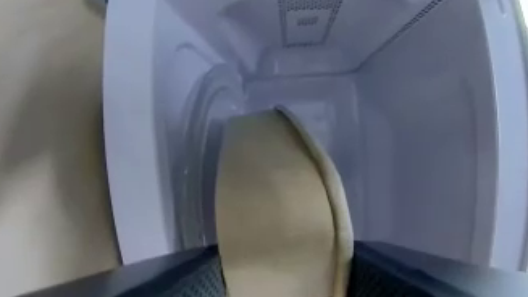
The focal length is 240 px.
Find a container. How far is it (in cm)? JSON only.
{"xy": [280, 200], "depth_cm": 8.7}
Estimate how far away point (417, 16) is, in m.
0.16
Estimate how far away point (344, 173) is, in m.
0.37
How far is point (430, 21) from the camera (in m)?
0.15
